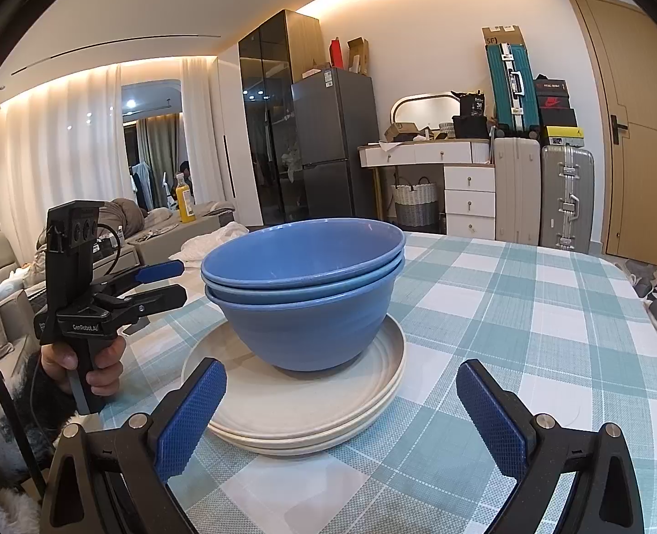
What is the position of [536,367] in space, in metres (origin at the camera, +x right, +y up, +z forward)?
(0.210, -0.099, 0.212)

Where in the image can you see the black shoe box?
[553, 101]

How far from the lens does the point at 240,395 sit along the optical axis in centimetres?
23.3

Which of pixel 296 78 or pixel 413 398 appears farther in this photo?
pixel 296 78

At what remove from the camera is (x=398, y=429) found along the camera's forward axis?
193 millimetres

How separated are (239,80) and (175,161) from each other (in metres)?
2.316

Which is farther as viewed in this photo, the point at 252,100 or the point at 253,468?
the point at 252,100

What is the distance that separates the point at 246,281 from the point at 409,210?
2112mm

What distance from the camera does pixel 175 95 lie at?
11.548 ft

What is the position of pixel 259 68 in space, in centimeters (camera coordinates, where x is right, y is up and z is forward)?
(-83.4, 233.0, 260.5)

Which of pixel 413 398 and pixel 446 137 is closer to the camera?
pixel 413 398

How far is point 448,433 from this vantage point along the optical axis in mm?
179

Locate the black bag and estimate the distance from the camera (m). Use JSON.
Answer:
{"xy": [476, 102], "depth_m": 1.497}

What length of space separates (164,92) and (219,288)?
4.837m

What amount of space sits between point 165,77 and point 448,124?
3.682 m

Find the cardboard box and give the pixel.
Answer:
(502, 36)

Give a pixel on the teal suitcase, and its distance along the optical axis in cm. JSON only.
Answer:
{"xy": [511, 88], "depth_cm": 127.1}

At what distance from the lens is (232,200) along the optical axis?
3690mm

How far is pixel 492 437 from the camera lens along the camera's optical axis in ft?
0.223

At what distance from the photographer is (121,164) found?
2.520 m

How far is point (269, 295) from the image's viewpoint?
0.170m
